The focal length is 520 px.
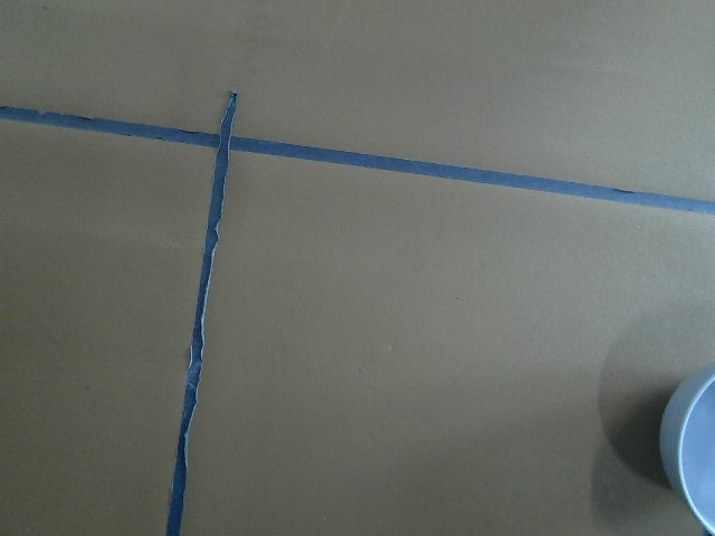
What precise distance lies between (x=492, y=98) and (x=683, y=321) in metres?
0.223

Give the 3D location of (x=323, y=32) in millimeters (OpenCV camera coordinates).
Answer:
(-26, -179, 389)

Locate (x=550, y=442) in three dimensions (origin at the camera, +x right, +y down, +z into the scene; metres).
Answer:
(0.144, 0.128, 0.388)

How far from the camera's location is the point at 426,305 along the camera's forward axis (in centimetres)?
38.8

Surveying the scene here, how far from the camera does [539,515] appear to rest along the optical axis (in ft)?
1.267

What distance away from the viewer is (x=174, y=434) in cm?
37.8

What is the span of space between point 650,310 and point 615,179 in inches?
4.09

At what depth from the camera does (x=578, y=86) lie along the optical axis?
0.397 meters

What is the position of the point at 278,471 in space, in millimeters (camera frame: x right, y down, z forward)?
(-58, 147, 380)

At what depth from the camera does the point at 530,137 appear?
1.292 feet

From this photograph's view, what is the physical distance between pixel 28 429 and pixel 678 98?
0.546 m

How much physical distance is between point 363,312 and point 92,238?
0.674 feet

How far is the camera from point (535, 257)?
392mm

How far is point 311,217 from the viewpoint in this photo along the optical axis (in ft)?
1.266

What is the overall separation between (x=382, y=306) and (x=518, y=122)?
0.174 metres

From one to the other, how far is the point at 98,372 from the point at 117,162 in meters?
0.154

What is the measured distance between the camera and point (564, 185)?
394mm

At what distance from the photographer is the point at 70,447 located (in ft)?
1.228
